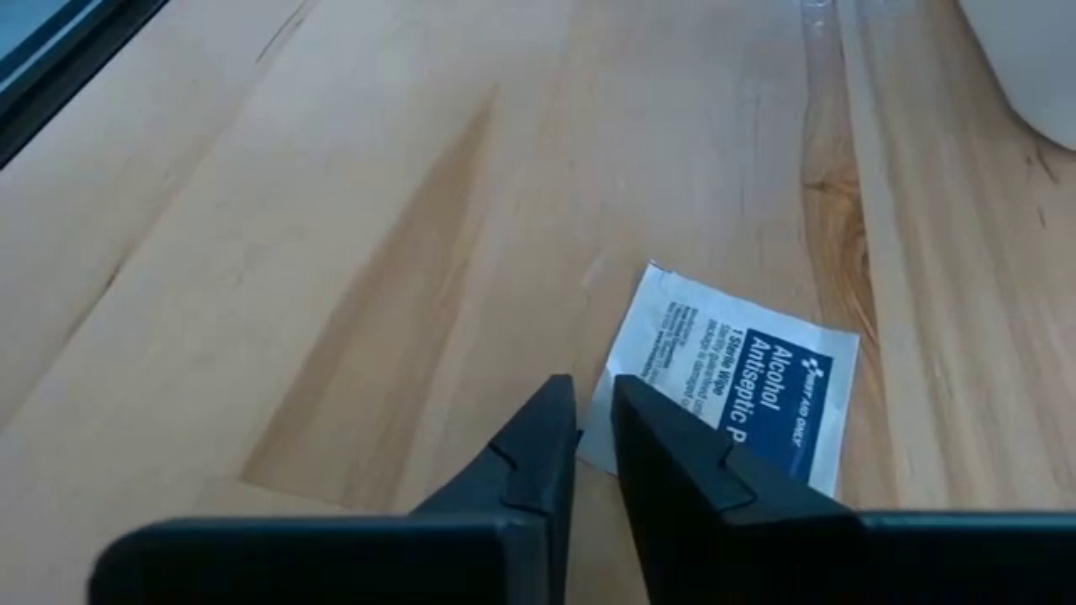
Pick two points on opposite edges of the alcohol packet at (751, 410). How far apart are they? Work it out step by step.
Actual span ≈ 4.3 cm
Edge pixels: (607, 359), (841, 442)
Span in pixels = √((841 − 607)² + (442 − 359)²) = 248 px
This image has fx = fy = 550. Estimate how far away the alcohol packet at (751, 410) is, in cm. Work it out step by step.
Distance = focal length × actual span ÷ span in pixels = 550 × 4.3 ÷ 248 = 9.5 cm
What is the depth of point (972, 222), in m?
0.12
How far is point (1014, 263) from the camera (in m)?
0.11
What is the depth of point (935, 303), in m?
0.10
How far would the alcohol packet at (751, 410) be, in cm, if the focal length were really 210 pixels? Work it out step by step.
Distance = focal length × actual span ÷ span in pixels = 210 × 4.3 ÷ 248 = 3.6 cm
